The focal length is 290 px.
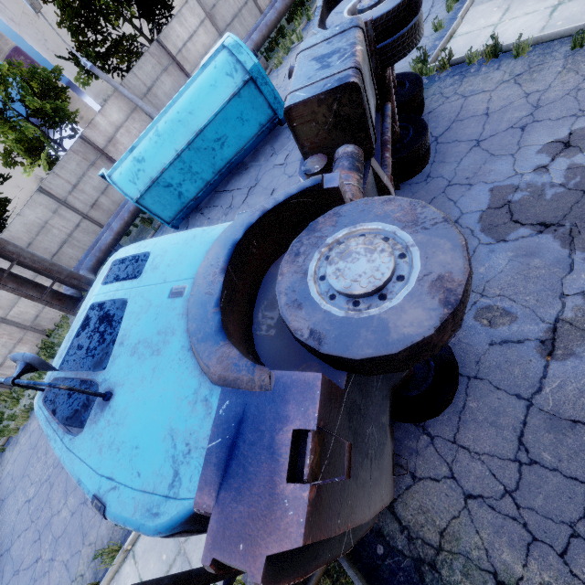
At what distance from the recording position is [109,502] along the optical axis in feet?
5.83

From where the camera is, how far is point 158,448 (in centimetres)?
182

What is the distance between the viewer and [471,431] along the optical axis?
341cm

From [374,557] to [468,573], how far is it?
0.97m

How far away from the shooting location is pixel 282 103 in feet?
29.5

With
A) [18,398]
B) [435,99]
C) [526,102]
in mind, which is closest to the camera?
[526,102]

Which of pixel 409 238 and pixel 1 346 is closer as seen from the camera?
pixel 409 238

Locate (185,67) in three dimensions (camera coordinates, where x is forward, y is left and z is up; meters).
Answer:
(14.61, 5.36, 11.25)

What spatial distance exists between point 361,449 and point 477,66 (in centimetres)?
783

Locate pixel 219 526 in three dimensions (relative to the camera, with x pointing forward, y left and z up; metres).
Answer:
(1.45, 0.36, -1.16)

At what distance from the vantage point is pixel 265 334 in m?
2.47

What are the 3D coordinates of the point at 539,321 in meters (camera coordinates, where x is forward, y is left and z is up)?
(3.53, -2.98, -0.35)

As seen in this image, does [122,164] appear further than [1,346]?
No

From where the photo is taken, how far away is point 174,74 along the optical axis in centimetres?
1443

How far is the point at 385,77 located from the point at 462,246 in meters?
4.20

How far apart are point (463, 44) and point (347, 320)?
333 inches

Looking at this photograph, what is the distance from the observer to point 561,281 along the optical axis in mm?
3582

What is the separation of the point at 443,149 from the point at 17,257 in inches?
457

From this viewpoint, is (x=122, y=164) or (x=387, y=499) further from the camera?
(x=122, y=164)

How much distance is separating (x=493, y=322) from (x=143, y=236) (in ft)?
45.1

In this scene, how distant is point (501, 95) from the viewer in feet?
17.8

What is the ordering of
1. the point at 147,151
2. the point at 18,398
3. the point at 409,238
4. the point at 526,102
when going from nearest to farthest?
the point at 409,238
the point at 526,102
the point at 147,151
the point at 18,398

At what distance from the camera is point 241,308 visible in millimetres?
2469
